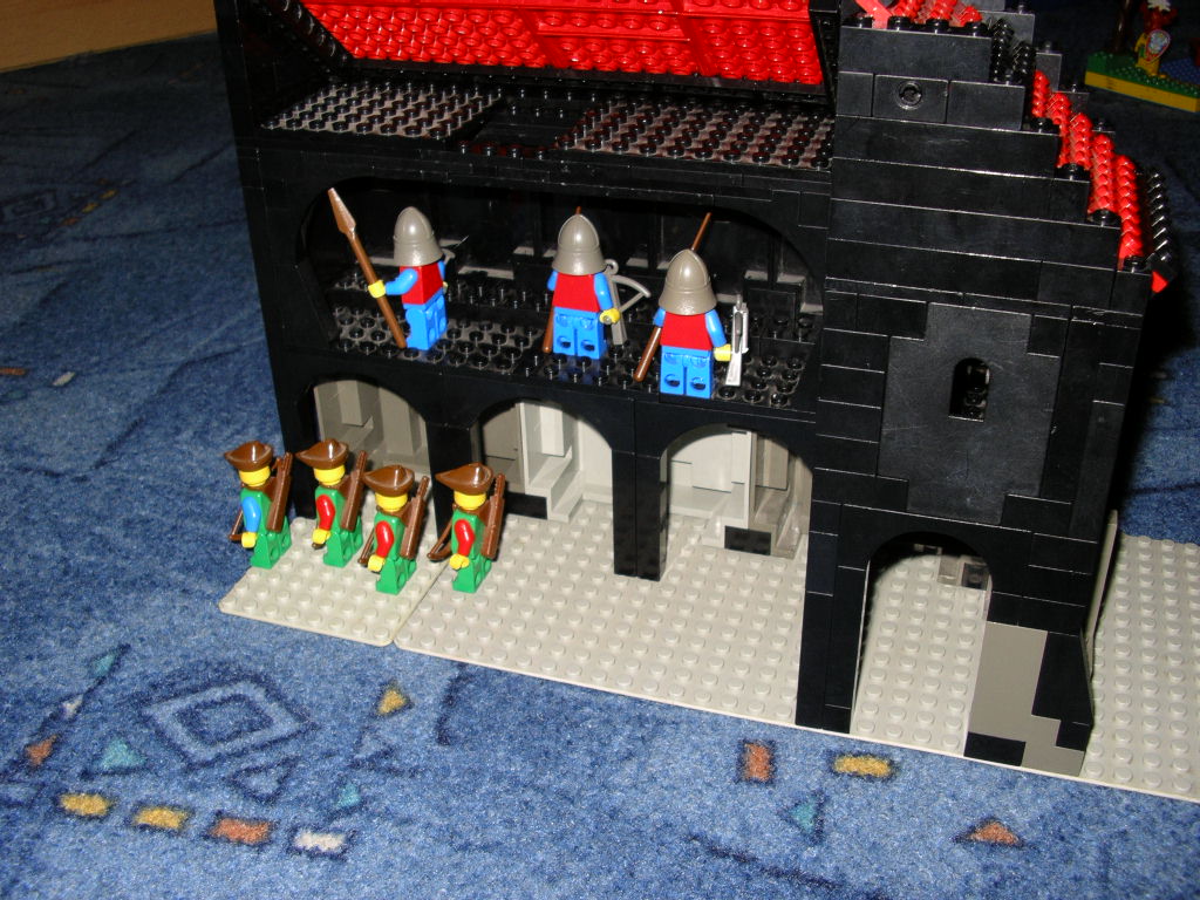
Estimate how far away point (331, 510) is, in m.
0.433
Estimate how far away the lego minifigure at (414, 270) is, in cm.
43.0
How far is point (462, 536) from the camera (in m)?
0.418
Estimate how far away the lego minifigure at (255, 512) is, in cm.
44.5
